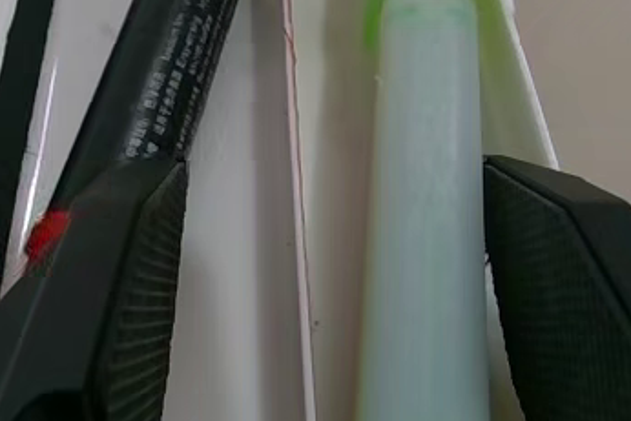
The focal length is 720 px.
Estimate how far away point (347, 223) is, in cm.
11.0
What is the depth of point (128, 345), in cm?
7.3
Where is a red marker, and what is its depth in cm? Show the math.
Location: (183, 15)
Edge pixels: (128, 13), (221, 51)
Span in pixels = sqrt((221 - 128)**2 + (51 - 13)**2) = 100 px
Real span ~ 1.7 cm
Depth = focal length * real span / span in pixels = 720 * 1.7 / 100 = 12.2 cm
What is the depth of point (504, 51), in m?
0.12
